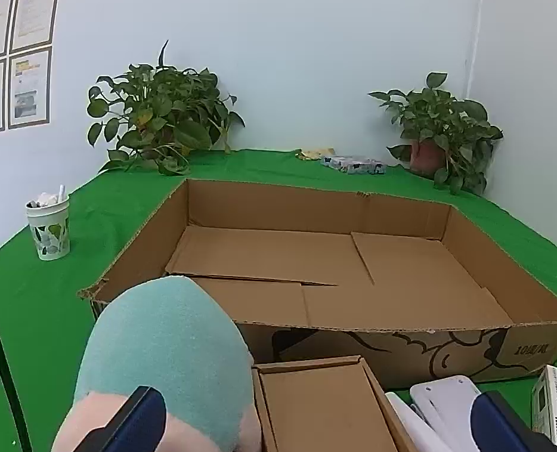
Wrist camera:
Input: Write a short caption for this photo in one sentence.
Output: A large empty cardboard box sits on a green-covered table with leafy plants behind it.
Input: Camera-to-large open cardboard box at (541, 332) range? Roughly is fine. Spell it out.
Output: two hundred sixty-three millimetres
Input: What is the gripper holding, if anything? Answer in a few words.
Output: Nothing, as far as visible
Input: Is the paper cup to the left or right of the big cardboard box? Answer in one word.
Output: Left
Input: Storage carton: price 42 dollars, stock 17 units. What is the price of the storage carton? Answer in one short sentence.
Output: The storage carton costs 42 dollars.
